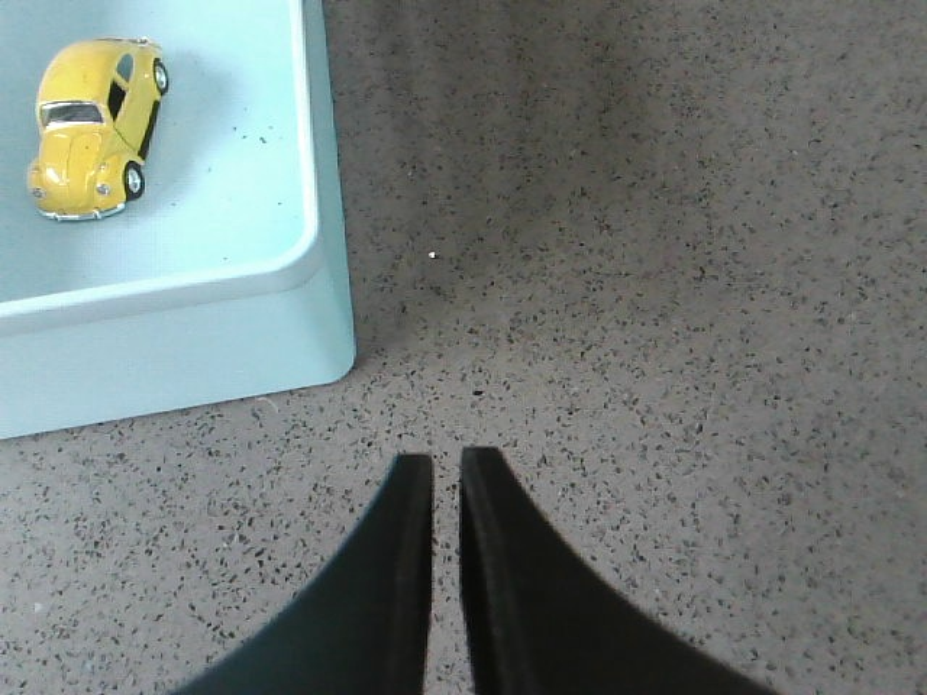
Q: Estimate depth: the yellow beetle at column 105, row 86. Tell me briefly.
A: From the lens, the yellow beetle at column 105, row 86 is about 0.335 m away.
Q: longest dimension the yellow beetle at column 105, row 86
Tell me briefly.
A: Taking its longest dimension, the yellow beetle at column 105, row 86 measures about 0.089 m.
